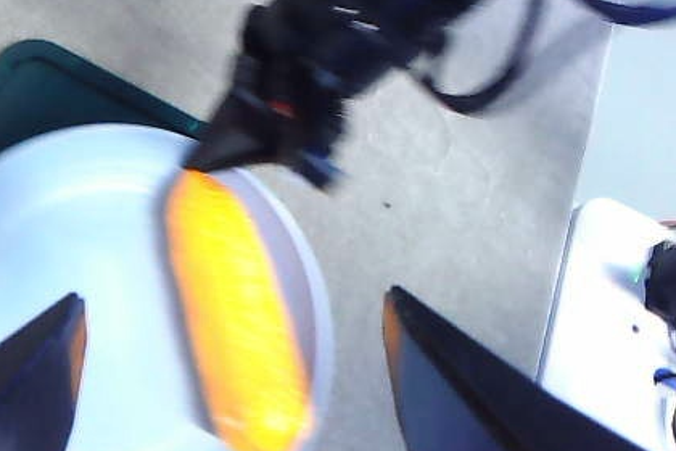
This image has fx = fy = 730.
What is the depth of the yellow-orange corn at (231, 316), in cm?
37.2
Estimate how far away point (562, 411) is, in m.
0.08
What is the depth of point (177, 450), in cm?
37.0
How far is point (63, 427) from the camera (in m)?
0.11
